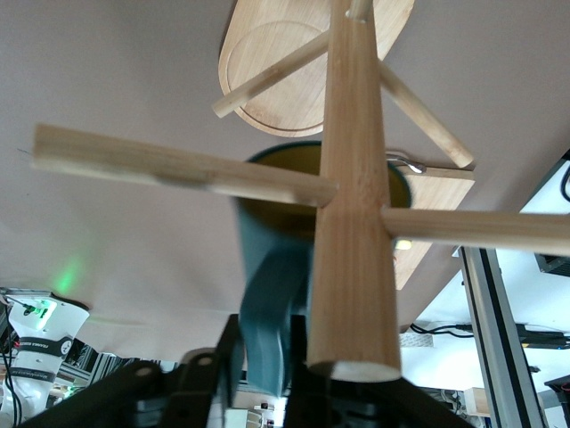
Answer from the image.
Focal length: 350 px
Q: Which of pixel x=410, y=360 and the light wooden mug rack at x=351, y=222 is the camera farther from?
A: Farther: pixel x=410, y=360
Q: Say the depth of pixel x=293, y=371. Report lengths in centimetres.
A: It's about 11.5 centimetres away.
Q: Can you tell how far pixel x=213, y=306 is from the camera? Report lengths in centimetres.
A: It's about 91.3 centimetres away.
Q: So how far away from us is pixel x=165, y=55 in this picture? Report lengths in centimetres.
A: Pixel x=165, y=55 sits about 33.5 centimetres away.
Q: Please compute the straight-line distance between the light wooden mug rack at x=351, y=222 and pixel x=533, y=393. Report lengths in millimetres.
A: ~455 millimetres
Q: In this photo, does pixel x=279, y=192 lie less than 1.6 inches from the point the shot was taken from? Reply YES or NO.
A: NO.
